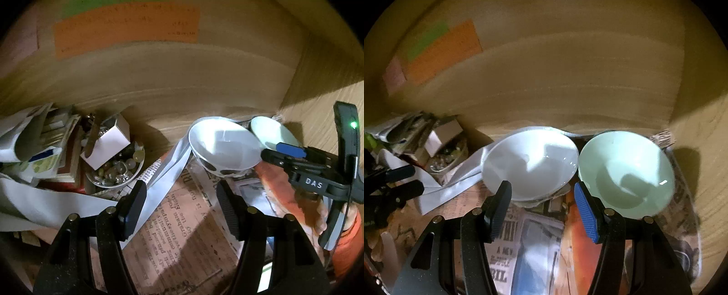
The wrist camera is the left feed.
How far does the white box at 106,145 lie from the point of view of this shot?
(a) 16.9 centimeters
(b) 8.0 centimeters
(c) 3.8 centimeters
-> (a) 16.9 centimeters
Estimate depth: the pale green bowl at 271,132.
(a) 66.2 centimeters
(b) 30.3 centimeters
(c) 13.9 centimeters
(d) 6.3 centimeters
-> (b) 30.3 centimeters
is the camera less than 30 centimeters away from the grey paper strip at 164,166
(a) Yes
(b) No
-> (a) Yes
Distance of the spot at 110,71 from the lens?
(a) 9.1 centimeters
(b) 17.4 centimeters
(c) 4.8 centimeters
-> (b) 17.4 centimeters
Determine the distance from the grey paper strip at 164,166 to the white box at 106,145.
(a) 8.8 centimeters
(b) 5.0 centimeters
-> (a) 8.8 centimeters
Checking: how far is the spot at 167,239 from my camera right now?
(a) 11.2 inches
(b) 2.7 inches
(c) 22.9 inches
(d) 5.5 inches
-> (d) 5.5 inches
